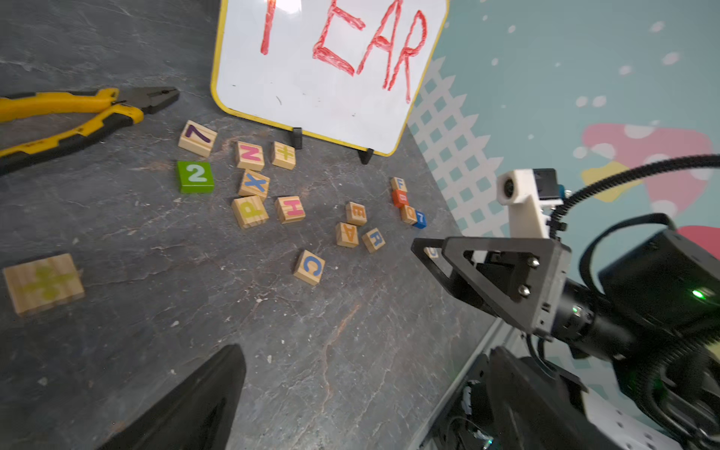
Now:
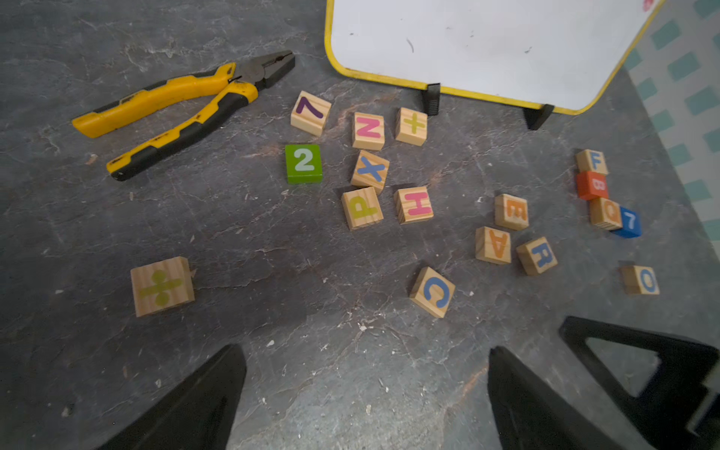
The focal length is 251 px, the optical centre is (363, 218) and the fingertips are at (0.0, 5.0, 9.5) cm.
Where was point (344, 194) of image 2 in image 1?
[234, 200]
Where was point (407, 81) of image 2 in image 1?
[278, 123]
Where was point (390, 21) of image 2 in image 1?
[263, 82]
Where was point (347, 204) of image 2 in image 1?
[238, 207]
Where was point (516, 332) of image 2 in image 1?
[367, 289]
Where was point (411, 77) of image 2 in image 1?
[279, 121]
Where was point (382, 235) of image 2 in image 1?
[267, 231]
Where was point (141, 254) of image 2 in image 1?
[6, 258]
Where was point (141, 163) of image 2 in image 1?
[5, 168]
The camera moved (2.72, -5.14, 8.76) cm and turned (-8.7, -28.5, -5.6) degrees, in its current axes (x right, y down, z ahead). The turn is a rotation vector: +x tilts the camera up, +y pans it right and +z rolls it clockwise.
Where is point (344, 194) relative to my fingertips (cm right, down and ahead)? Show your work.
In image 1: (234, 200)
Lens distortion: small
Corrected for the turn = (234, 200) rotated by (8.7, 28.5, 5.6) degrees = (371, 159)
Disparity in y = 159 − 194 = -35 px
Pixels from centre = 159 − 218 = -59 px
Depth = (focal length × move down − pixels from centre × move ahead) / disparity = (251 × (-5.14) − (-59) × 8.76) / (-35) = (-1290.14 − (-516.84)) / (-35) = -773.3 / (-35) = 22.1 cm
Right of the camera = (x − centre x) × depth / focal length = (344 − 363) × 22.1 / 251 = -1.7 cm
Down from the camera = (y − centre y) × depth / focal length = (194 − 218) × 22.1 / 251 = -2.1 cm
Offset = (right, down, depth) − fingertips = (-1.7, -2.1, 22.1) − (0.0, 5.0, 9.5) = (-1.7, -7.1, 12.6) cm
Would the fingertips close on that exact spot? no
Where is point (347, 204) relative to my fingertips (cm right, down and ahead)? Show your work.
In image 1: (238, 207)
Lens distortion: small
Corrected for the turn = (238, 207) rotated by (8.7, 28.5, 5.6) degrees = (374, 165)
Disparity in y = 165 − 204 = -39 px
Pixels from centre = 165 − 218 = -53 px
Depth = (focal length × move down − pixels from centre × move ahead) / disparity = (251 × (-5.14) − (-53) × 8.76) / (-39) = (-1290.14 − (-464.28)) / (-39) = -825.86 / (-39) = 21.2 cm
Right of the camera = (x − centre x) × depth / focal length = (347 − 363) × 21.2 / 251 = -1.4 cm
Down from the camera = (y − centre y) × depth / focal length = (204 − 218) × 21.2 / 251 = -1.2 cm
Offset = (right, down, depth) − fingertips = (-1.4, -1.2, 21.2) − (0.0, 5.0, 9.5) = (-1.4, -6.2, 11.7) cm
Would the fingertips close on that exact spot? no
